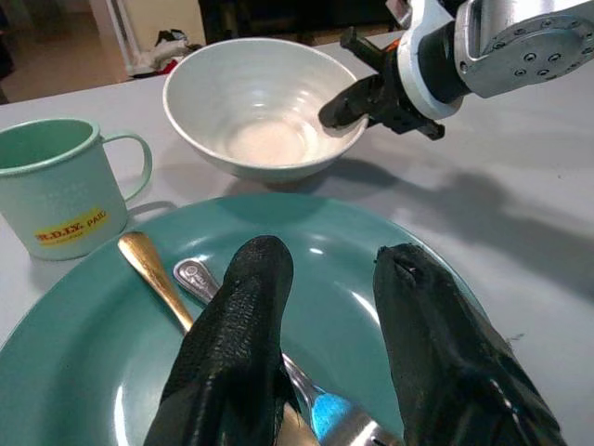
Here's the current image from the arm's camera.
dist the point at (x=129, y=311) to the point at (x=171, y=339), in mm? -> 28
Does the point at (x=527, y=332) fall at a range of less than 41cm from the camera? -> Yes
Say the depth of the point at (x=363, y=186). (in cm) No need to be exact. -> 32
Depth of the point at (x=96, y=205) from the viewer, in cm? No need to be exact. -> 25
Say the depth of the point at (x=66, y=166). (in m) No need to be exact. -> 0.23
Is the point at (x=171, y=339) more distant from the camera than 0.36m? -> No
